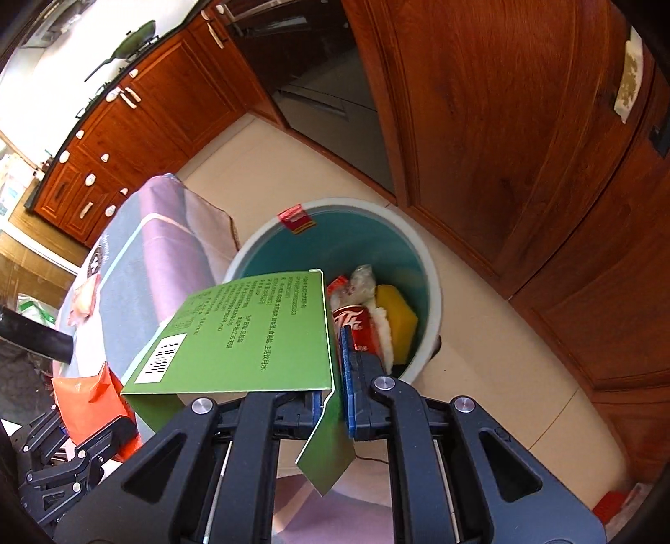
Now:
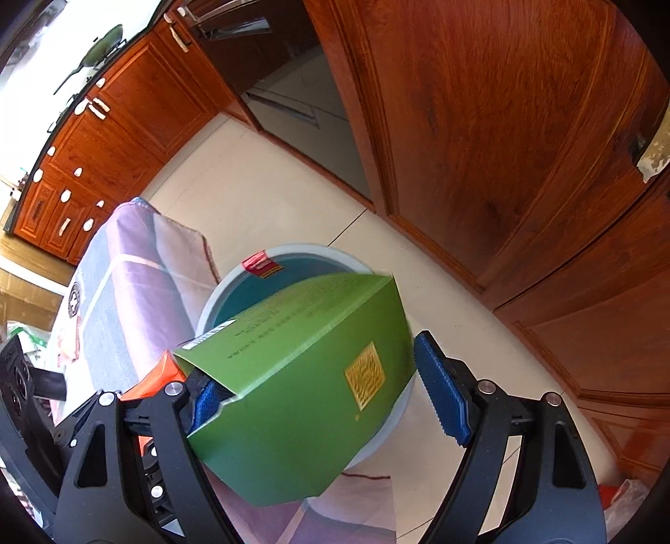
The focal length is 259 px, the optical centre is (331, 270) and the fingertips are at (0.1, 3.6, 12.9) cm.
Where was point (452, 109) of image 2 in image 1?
[467, 92]
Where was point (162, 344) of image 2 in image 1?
[187, 290]
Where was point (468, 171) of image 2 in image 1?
[483, 148]
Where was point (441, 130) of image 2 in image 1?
[459, 112]
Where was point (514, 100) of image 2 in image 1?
[516, 78]
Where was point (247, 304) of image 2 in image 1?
[276, 262]
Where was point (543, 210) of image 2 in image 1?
[550, 177]
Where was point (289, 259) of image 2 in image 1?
[324, 213]
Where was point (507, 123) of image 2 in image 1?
[512, 99]
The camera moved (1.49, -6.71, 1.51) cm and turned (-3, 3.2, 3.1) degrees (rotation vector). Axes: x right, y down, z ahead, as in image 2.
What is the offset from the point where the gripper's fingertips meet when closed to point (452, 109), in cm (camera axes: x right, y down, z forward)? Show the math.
Same point in image 1: (467, 92)
Lens distortion: too large to triangulate
Depth by eye: about 19.7 cm
Right of the camera: about 11.8 cm
Down from the camera: about -15.8 cm
From the fingertips = (right, down, depth) - fingertips = (11.8, -15.8, 19.7) - (0.1, 3.6, 12.9) = (11.7, -19.4, 6.8) cm
Would the fingertips close on that exact spot? no
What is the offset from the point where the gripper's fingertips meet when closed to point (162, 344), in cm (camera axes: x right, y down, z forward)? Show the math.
Same point in image 1: (187, 290)
Lens distortion: too large to triangulate
Depth by eye: about 24.7 cm
Right of the camera: about -19.8 cm
Down from the camera: about 8.7 cm
From the fingertips = (right, down, depth) - fingertips = (-19.8, 8.7, 24.7) - (0.1, 3.6, 12.9) = (-19.9, 5.1, 11.8) cm
Would the fingertips close on that exact spot? no
